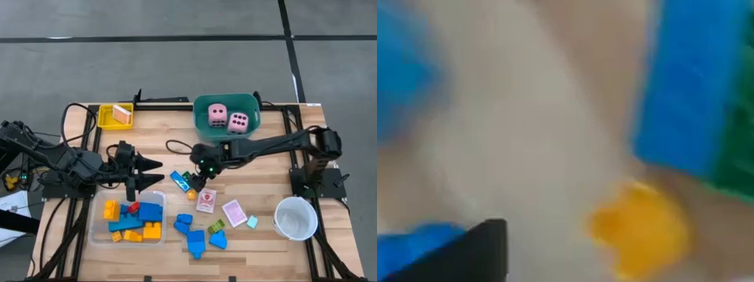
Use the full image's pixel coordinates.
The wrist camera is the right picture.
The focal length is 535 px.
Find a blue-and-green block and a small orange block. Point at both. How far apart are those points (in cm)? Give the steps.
Blue-and-green block: pixel (731, 61), depth: about 19.3 cm
Small orange block: pixel (638, 230), depth: about 20.6 cm
Offset across the image: about 7.1 cm
Depth offset = 20.6 - 19.3 = 1.3 cm
Total distance = sqrt(offset across the image^2 + depth offset^2) = sqrt(7.1^2 + 1.3^2) = 7.2 cm
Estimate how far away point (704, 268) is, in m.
0.21
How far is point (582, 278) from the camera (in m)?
0.23
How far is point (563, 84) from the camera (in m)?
0.24
